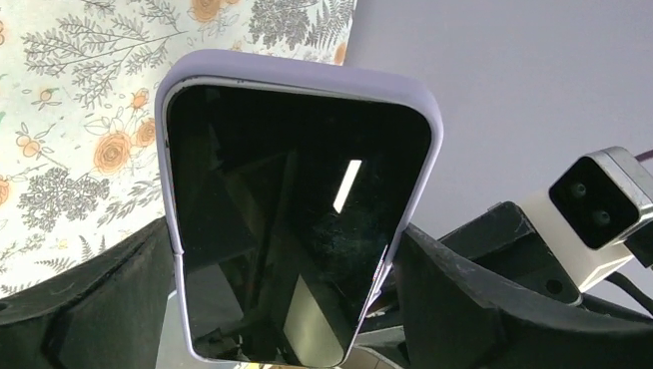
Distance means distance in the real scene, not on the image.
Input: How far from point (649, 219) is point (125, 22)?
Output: Approximately 36.9 cm
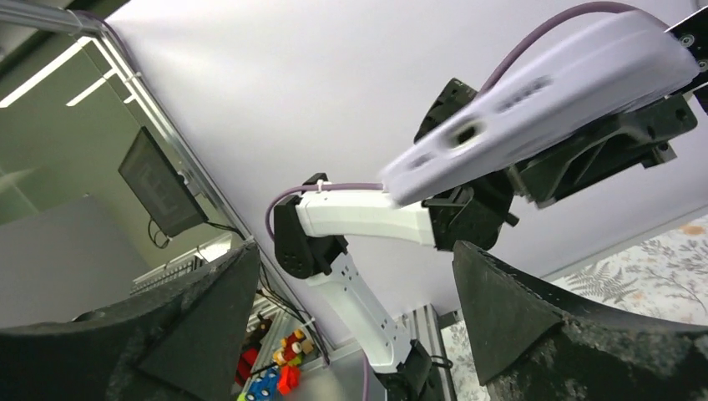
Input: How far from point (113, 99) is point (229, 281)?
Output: Approximately 280.3 cm
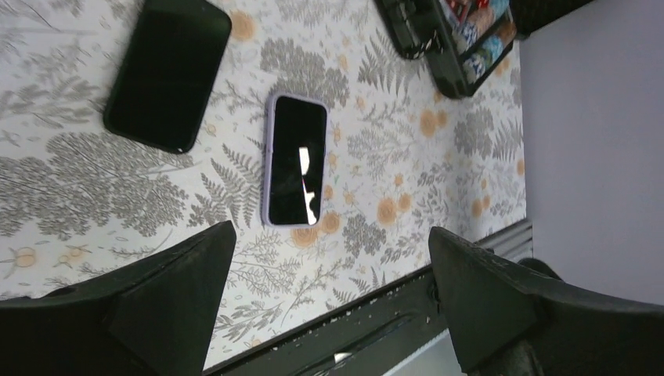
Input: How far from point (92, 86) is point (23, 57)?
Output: Approximately 4.3 cm
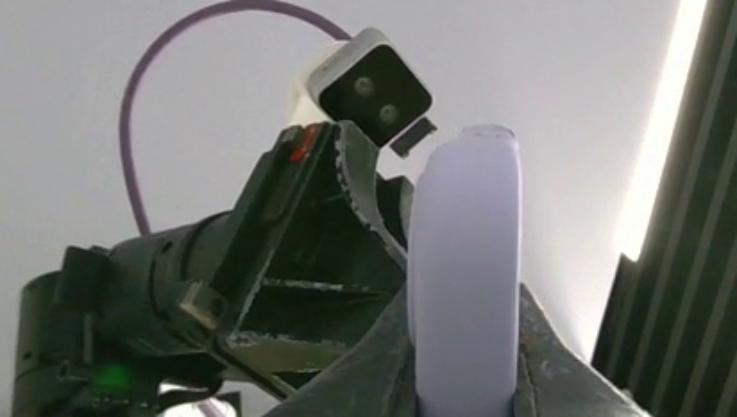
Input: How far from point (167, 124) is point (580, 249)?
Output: Approximately 51.0 cm
